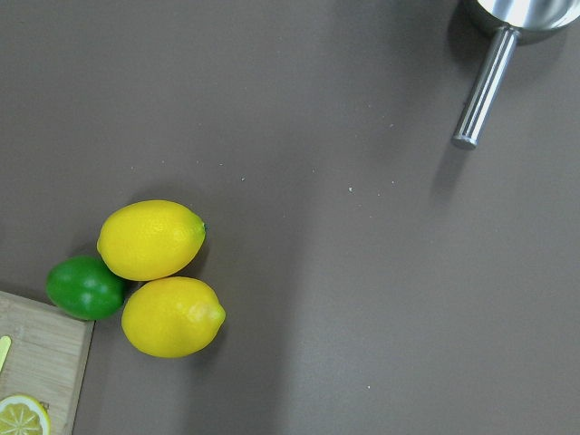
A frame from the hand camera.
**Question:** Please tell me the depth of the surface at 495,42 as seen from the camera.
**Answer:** Estimated at 0.313 metres.

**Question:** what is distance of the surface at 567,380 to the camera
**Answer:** The depth is 0.349 metres.

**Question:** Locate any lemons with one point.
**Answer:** 150,239

